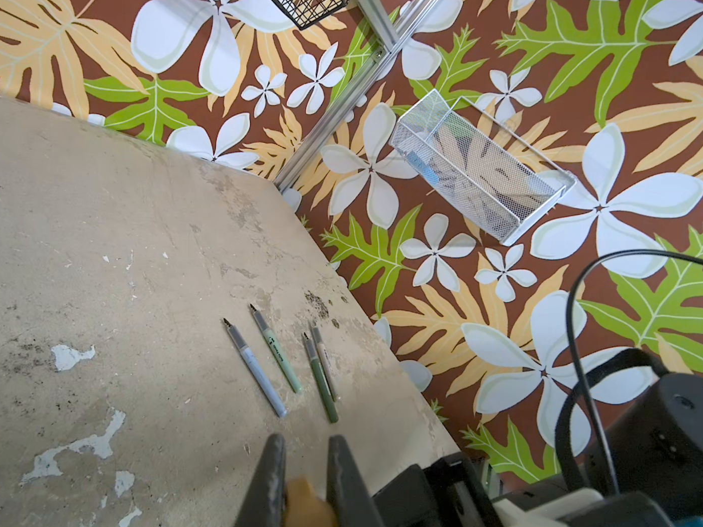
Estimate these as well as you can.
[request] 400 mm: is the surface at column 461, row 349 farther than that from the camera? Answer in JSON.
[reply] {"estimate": true}
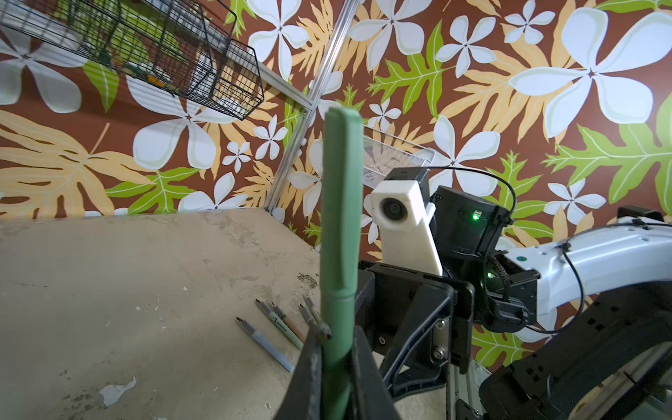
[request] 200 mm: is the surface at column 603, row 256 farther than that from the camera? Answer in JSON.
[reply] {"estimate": true}
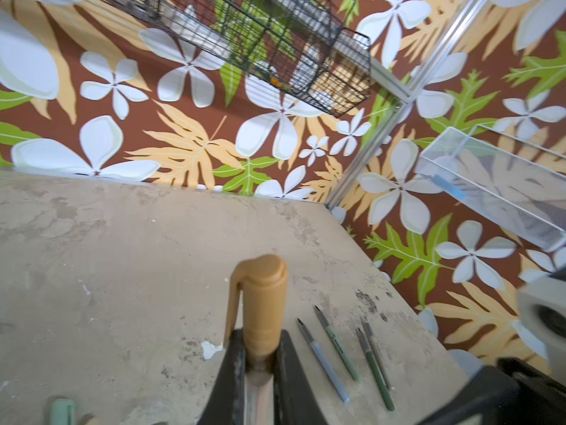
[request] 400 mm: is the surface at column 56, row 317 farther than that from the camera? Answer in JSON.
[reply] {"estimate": false}
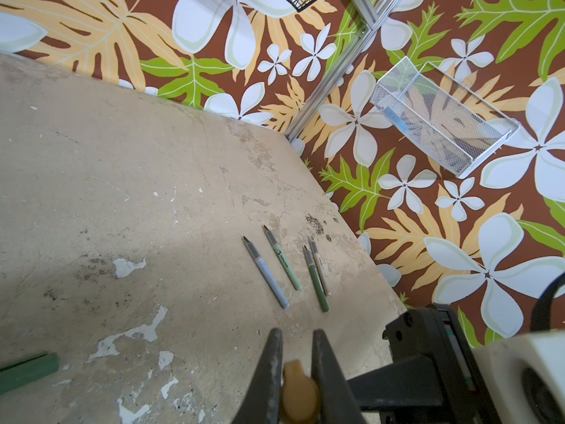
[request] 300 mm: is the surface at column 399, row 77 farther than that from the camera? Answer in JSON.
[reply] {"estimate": true}
